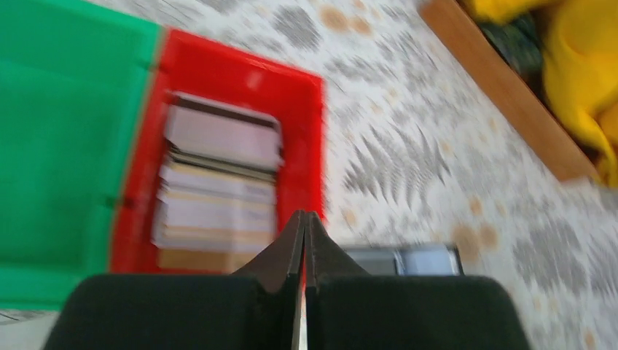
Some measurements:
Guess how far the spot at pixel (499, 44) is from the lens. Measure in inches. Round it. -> 17 inches
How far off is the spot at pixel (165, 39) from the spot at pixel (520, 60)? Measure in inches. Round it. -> 18 inches
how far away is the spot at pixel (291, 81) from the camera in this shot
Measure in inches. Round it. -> 10 inches
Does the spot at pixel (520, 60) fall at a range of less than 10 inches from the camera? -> no
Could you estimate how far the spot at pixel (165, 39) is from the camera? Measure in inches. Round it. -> 8 inches
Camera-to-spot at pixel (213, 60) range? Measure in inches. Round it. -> 9 inches
